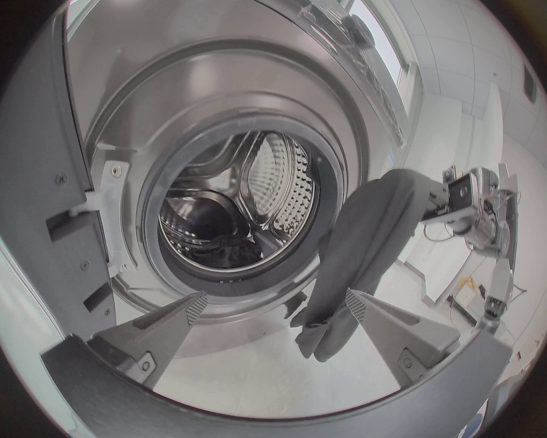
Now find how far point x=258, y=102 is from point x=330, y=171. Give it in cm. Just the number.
14.8
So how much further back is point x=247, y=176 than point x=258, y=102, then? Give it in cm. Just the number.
32.7
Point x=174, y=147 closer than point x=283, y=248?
yes
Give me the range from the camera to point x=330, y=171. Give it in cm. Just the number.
21.8
